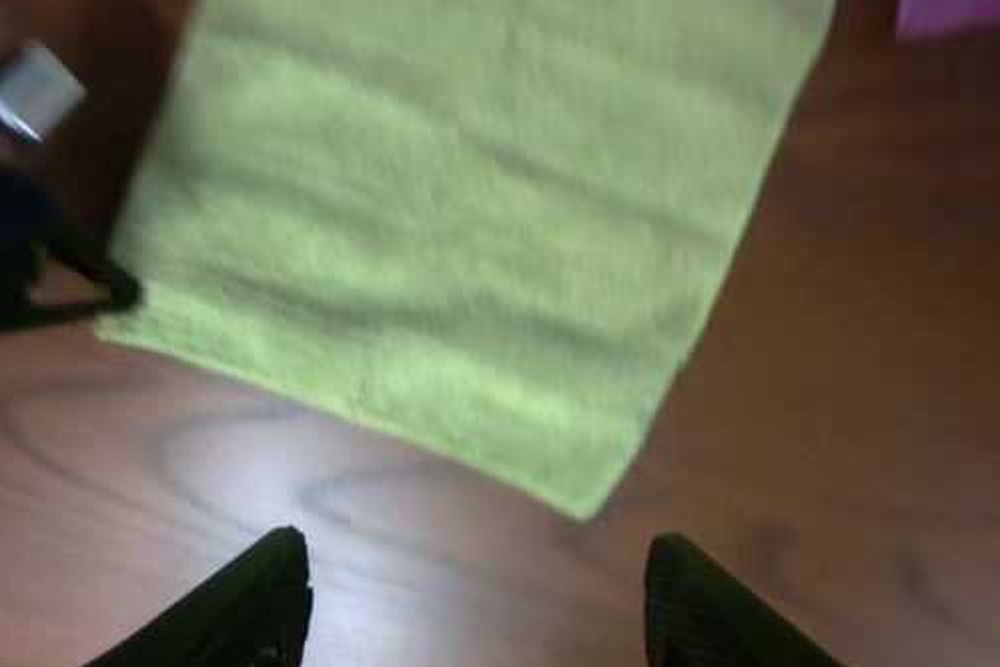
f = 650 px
Query: Is the purple cloth located at (952,15) located left or right of the gripper in the camera view?
Result: right
Query: Should the small white tag go left or right, in this view, to end up in line with the gripper?
Result: right
